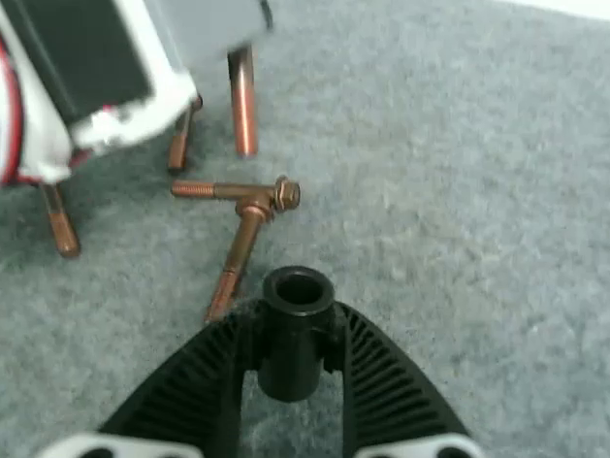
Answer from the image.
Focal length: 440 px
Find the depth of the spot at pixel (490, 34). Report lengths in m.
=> 0.339 m
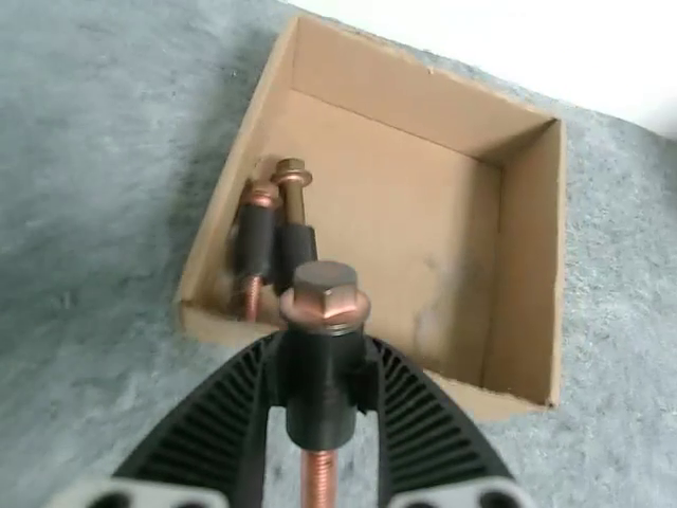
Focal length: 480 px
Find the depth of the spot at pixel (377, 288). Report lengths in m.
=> 0.241 m
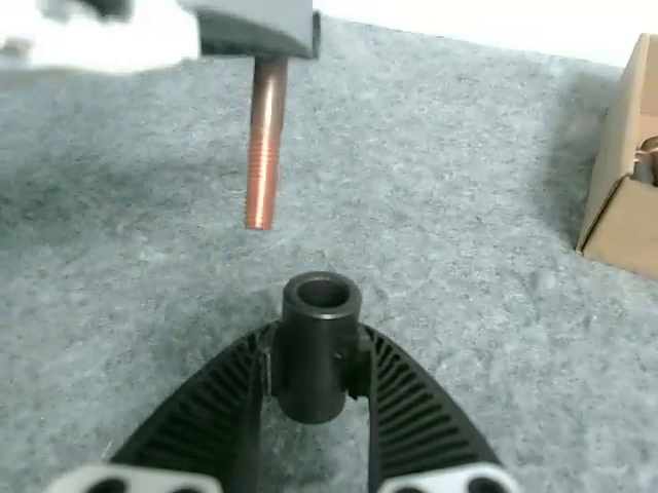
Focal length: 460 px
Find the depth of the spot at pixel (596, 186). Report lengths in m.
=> 0.238 m
